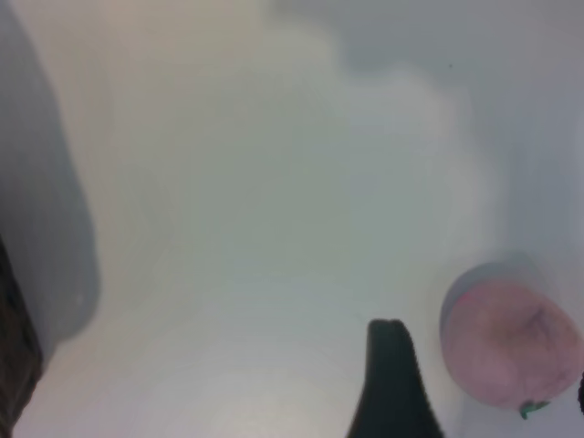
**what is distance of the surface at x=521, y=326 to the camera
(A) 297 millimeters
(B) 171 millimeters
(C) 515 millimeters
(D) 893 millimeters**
(A)

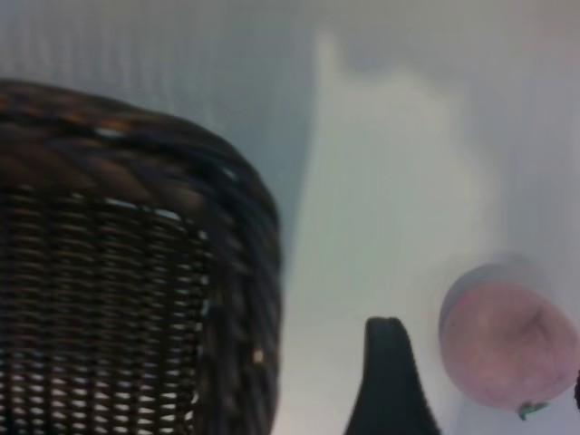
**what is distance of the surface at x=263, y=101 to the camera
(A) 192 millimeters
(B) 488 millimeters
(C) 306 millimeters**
(C)

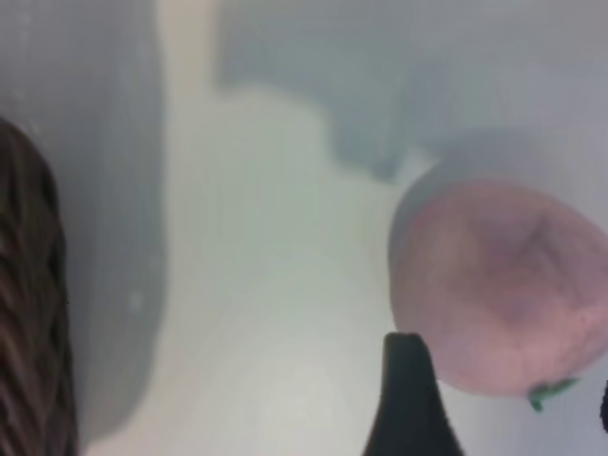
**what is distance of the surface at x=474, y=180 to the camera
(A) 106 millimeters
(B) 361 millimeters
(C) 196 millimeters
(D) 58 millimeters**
(C)

